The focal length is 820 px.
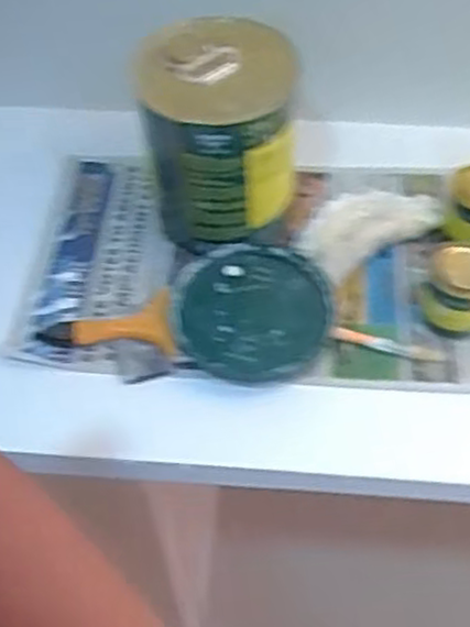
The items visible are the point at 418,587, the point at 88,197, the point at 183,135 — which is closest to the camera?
the point at 183,135

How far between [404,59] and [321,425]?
416mm

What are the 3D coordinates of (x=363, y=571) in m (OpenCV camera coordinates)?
(0.223, 0.446, 1.406)

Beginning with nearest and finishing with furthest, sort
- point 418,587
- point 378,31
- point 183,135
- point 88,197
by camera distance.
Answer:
point 183,135 → point 378,31 → point 88,197 → point 418,587

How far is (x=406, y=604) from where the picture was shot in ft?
4.548

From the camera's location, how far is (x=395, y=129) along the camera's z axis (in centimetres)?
102.6

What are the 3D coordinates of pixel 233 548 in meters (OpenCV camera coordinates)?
(-0.001, 0.396, 1.376)

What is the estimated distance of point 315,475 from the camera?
755 millimetres

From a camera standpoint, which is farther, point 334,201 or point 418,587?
point 418,587

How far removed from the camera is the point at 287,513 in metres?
1.414

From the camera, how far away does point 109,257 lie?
35.19 inches

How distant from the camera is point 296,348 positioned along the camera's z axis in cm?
79.0

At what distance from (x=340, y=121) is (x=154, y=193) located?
25.2 cm

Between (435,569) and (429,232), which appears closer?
(429,232)

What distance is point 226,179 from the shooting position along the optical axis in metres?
0.793

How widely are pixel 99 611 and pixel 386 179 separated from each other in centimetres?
65.9

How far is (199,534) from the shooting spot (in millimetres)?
1362

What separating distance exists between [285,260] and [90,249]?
214 millimetres

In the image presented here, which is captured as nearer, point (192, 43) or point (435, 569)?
point (192, 43)

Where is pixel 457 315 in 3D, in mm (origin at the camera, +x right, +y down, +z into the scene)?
(224, 2, 815)

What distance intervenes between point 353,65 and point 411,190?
159 millimetres

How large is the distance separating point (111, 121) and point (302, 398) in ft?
1.457

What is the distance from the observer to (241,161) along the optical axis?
774 mm
